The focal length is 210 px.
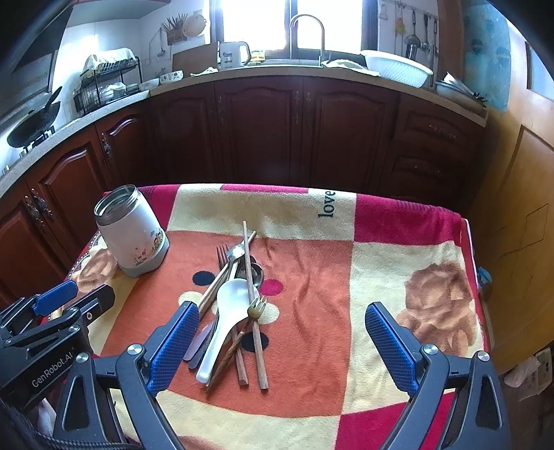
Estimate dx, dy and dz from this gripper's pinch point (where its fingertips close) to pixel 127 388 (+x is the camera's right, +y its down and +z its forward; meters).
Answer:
(-0.052, 0.012, -0.083)

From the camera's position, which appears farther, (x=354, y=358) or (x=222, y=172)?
(x=222, y=172)

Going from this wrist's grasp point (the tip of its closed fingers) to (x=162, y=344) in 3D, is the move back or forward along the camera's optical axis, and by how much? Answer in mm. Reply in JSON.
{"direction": "back", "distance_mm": 54}

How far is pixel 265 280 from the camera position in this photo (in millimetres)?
306

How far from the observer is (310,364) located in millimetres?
221

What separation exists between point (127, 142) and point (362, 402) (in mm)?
1245

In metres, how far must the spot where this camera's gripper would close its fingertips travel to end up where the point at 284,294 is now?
0.17

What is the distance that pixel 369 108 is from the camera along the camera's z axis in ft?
2.35

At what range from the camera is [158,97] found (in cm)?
79.0

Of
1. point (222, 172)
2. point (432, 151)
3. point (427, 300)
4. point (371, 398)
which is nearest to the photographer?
point (371, 398)

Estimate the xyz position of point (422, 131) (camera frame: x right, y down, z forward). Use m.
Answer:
(0.646, -0.518, 0.698)

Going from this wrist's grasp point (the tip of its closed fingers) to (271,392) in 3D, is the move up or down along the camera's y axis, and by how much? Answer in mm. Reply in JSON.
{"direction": "down", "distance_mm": 128}

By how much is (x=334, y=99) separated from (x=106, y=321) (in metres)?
1.02

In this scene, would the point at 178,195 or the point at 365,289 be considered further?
the point at 178,195

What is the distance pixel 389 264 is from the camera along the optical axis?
0.31 metres

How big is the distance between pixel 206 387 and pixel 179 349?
0.17 metres

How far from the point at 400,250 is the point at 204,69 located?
62.83 inches

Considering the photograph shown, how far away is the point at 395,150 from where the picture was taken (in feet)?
2.69

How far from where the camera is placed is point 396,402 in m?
0.17

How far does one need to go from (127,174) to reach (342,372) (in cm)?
116.7

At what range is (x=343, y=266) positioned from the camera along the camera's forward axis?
0.32m

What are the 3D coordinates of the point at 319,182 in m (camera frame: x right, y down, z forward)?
(0.208, -0.328, 1.057)

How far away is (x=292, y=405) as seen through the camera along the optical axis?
18.8 cm

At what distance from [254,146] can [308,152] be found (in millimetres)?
265

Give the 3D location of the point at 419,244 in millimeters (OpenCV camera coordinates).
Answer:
(249, -2, 320)

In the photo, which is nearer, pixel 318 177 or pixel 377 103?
pixel 377 103

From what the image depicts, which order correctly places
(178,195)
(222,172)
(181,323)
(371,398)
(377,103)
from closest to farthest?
1. (181,323)
2. (371,398)
3. (178,195)
4. (377,103)
5. (222,172)
